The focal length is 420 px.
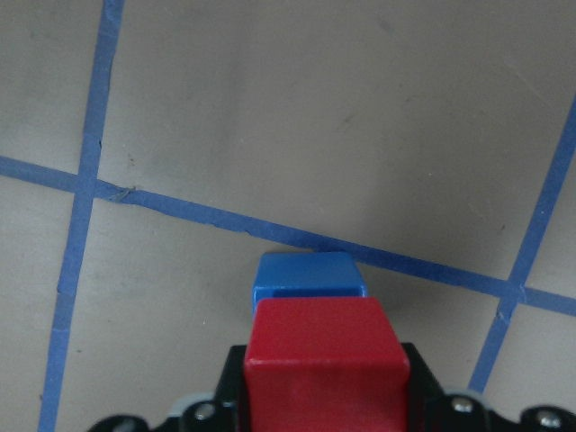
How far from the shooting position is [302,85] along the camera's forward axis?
0.21m

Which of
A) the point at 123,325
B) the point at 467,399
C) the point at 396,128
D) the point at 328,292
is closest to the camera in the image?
the point at 467,399

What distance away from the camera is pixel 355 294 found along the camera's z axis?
17.8cm

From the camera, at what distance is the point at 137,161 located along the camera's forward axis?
0.709 feet

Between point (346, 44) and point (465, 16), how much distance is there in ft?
0.19

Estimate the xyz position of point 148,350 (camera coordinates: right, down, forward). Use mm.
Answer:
(-80, 76, 237)

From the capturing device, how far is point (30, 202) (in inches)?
8.67

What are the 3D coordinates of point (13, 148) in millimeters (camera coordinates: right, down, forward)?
(-143, -35, 215)

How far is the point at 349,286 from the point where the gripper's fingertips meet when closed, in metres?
0.04

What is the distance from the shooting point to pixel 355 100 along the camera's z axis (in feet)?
0.69

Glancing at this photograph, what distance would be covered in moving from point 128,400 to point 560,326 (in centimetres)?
25.0

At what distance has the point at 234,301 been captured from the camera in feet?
0.76

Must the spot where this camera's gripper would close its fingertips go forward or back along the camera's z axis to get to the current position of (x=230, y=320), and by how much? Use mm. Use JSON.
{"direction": "forward", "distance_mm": 73}

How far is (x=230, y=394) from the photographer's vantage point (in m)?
0.12

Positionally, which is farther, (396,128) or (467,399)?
(396,128)

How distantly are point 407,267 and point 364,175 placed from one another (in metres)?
0.06

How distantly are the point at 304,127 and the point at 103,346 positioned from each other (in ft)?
0.54

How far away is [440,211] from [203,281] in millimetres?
132

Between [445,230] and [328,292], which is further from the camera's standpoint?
[445,230]

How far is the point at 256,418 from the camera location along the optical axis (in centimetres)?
13.5

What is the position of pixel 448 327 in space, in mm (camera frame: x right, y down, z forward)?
(89, 62, 235)

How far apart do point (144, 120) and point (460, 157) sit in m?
0.16

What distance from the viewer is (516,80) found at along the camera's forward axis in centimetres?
20.9

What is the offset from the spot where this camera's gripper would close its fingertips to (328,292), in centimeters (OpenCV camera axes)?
(0.4, -2.5, 1.7)

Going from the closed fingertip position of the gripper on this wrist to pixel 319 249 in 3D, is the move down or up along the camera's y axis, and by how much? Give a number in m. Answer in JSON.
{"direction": "up", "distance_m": 0.039}

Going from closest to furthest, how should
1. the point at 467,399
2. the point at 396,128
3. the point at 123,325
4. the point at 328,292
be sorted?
1. the point at 467,399
2. the point at 328,292
3. the point at 396,128
4. the point at 123,325
